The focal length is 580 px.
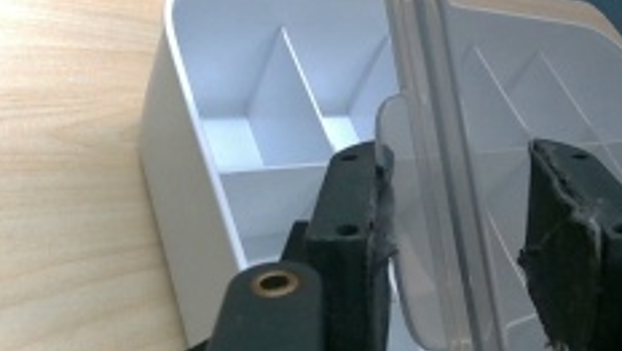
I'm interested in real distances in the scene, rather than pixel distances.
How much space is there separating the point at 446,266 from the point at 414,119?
0.082 ft

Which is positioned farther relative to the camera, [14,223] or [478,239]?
[14,223]

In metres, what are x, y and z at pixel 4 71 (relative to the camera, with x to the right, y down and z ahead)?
(-0.125, -0.044, 0.263)

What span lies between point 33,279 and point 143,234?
4.0 centimetres

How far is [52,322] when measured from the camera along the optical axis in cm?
21.6

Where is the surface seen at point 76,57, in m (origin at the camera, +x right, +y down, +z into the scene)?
(-0.103, -0.054, 0.281)

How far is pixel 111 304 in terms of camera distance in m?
0.226

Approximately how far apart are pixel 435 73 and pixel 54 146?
0.200 meters

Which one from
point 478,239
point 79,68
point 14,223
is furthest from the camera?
point 79,68

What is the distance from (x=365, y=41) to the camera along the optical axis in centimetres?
28.8

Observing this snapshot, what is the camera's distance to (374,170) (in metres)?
0.097

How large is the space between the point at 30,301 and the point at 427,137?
0.568 ft

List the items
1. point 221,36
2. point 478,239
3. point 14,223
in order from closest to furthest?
point 478,239 < point 14,223 < point 221,36

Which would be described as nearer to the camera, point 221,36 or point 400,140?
point 400,140

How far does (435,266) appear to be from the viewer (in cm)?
9.5

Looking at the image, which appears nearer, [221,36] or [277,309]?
[277,309]

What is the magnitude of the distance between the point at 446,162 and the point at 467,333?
0.089ft

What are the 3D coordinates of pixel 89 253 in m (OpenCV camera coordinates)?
(-0.080, 0.028, 0.234)

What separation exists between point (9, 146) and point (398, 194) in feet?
0.630

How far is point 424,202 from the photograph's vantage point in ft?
0.316

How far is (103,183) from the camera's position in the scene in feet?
0.826

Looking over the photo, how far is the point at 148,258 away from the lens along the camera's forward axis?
0.791 feet

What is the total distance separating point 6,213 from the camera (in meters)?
0.231
